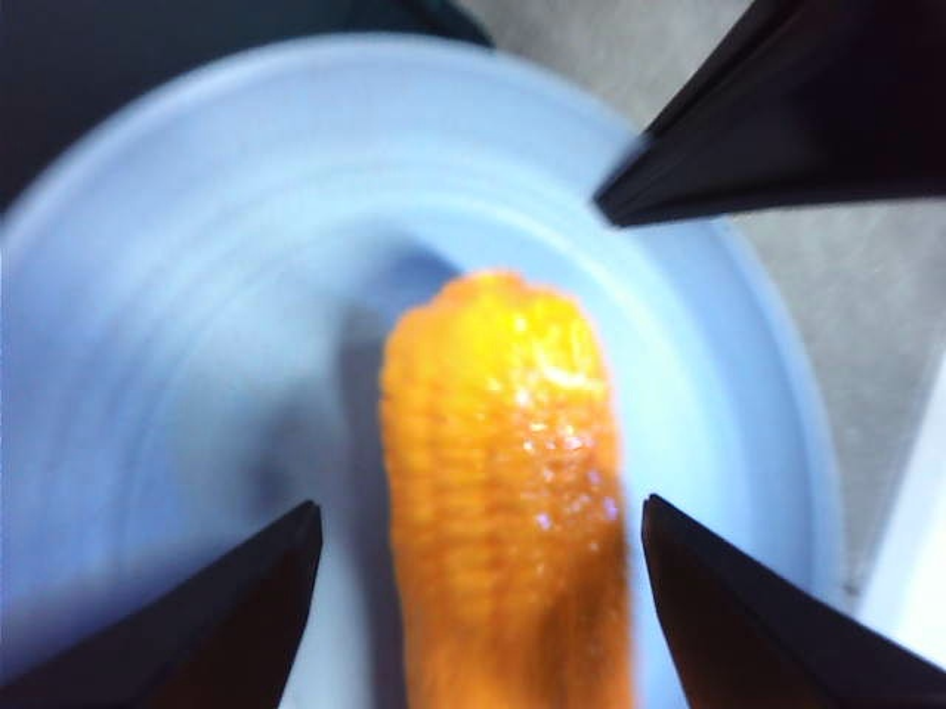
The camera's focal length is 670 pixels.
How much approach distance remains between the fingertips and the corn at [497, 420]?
1.1 cm
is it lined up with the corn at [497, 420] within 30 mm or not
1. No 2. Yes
2. Yes
